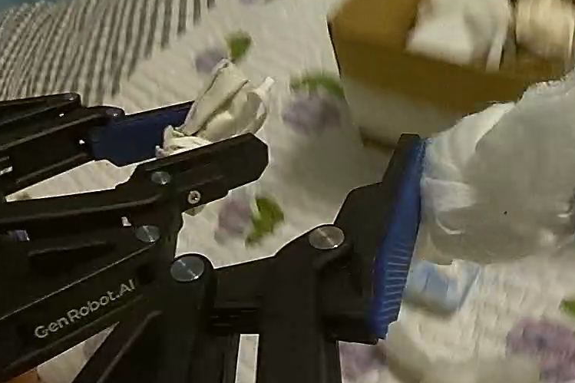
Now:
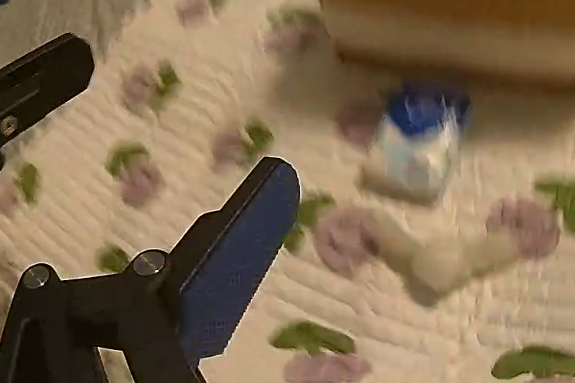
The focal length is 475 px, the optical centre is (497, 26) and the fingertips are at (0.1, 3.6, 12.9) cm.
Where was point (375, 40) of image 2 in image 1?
[401, 127]
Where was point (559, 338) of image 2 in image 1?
out of view
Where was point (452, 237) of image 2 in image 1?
[467, 354]
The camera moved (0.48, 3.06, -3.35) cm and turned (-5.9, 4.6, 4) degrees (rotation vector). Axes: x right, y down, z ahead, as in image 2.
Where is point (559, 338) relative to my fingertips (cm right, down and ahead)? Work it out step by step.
Same point in image 1: out of view, so can't triangulate
Depth ≈ 20.8 cm
Right of the camera ≈ 3.2 cm
Down from the camera ≈ 16.4 cm
From the fingertips = (right, down, depth) - fingertips = (3.2, 16.4, 20.8) - (0.1, 3.6, 12.9) = (3.1, 12.8, 7.9) cm
Would the fingertips close on that exact spot? no
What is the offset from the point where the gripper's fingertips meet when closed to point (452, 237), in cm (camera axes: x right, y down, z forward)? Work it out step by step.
Same point in image 1: (467, 354)
Lens distortion: too large to triangulate
Depth ≈ 26.3 cm
Right of the camera ≈ -2.7 cm
Down from the camera ≈ 12.6 cm
From the fingertips = (right, down, depth) - fingertips = (-2.7, 12.6, 26.3) - (0.1, 3.6, 12.9) = (-2.8, 9.0, 13.4) cm
Would the fingertips close on that exact spot? no
